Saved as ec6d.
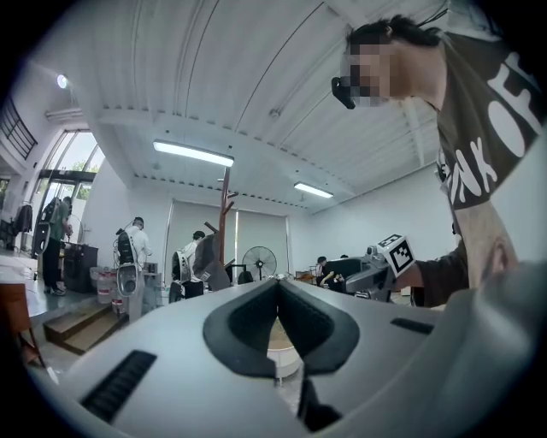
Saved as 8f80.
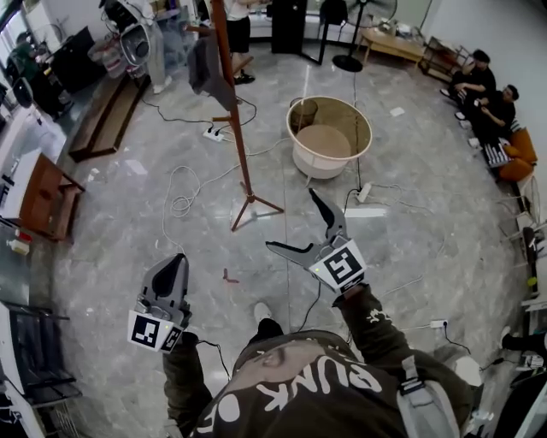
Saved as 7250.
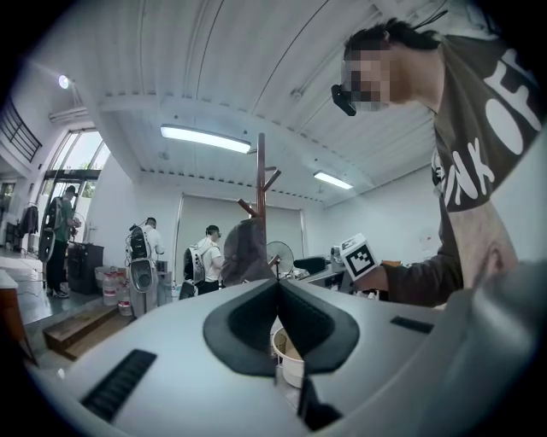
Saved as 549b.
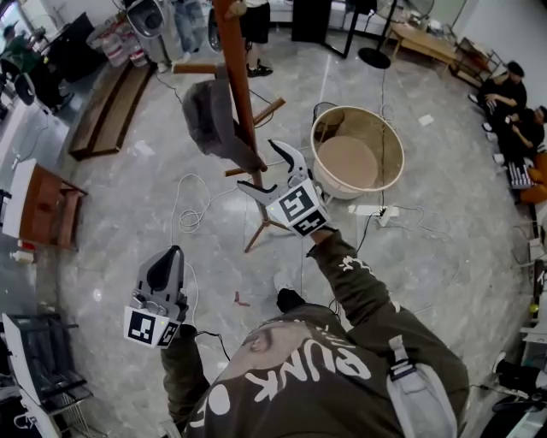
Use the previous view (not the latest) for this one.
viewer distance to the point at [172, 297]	6.3 ft
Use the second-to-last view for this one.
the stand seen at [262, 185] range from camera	1.5 ft
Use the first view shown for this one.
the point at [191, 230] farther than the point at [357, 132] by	4.3 ft
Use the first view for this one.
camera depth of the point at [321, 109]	4.4 ft
